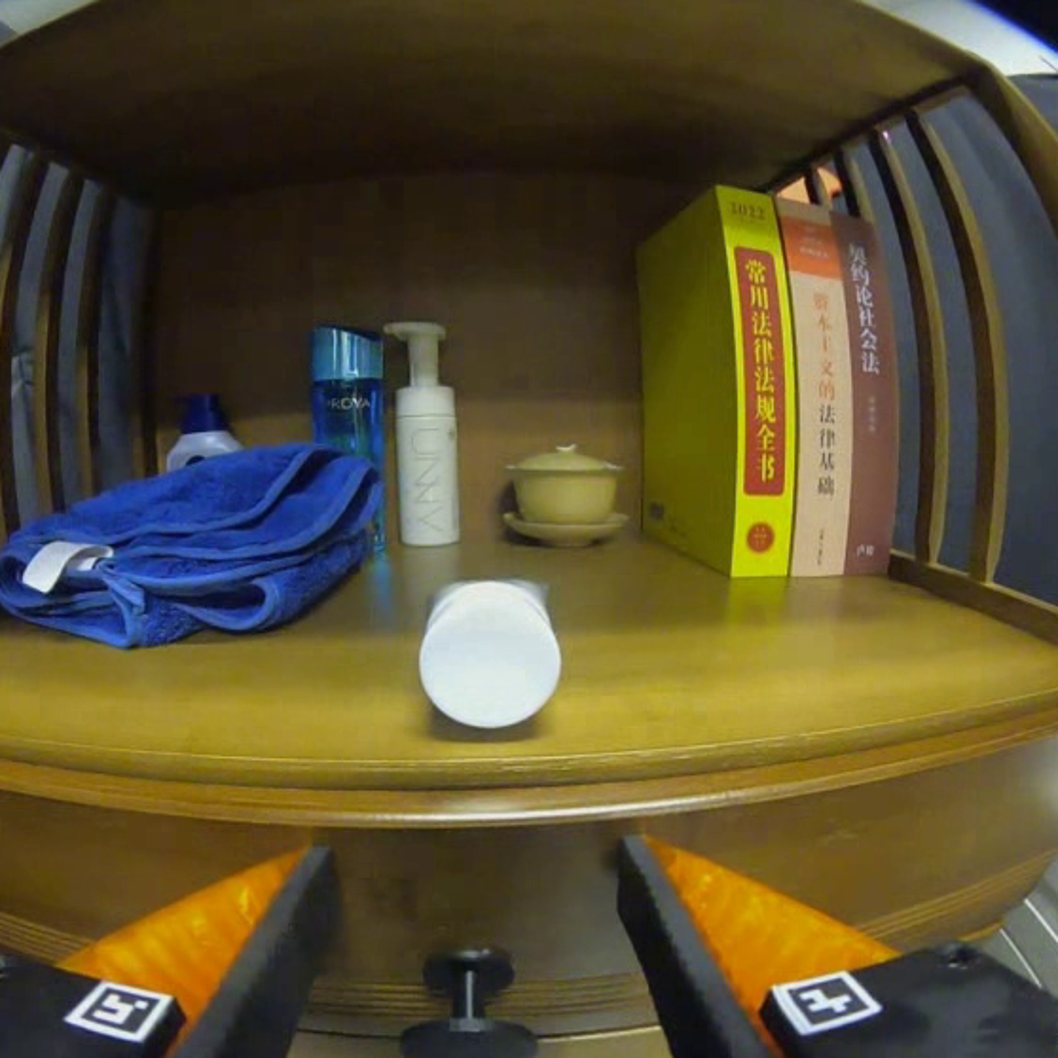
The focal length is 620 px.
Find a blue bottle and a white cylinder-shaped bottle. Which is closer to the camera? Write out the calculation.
Blue bottle: pixel (347, 399), depth ≈ 39.5 cm
White cylinder-shaped bottle: pixel (488, 653), depth ≈ 16.1 cm
Compare the depths: 16.1 < 39.5
Closer: white cylinder-shaped bottle
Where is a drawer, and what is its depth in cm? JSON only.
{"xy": [486, 893], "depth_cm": 14.4}
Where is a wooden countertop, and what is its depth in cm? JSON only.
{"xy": [766, 668], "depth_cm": 20.3}
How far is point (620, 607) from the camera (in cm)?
28.4
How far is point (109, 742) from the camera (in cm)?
15.6
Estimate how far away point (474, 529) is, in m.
0.487
